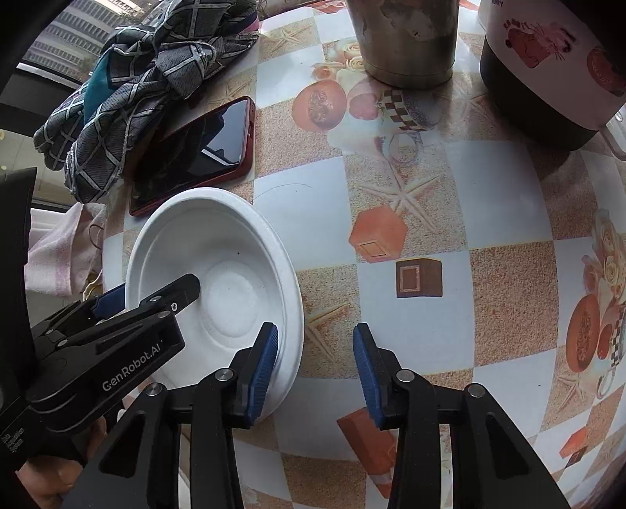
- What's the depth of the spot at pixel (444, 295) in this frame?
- 118 mm.
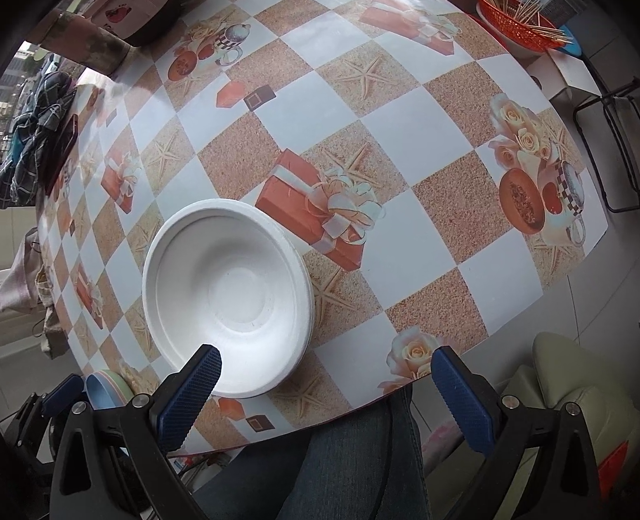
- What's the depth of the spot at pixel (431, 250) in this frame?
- 174 mm.
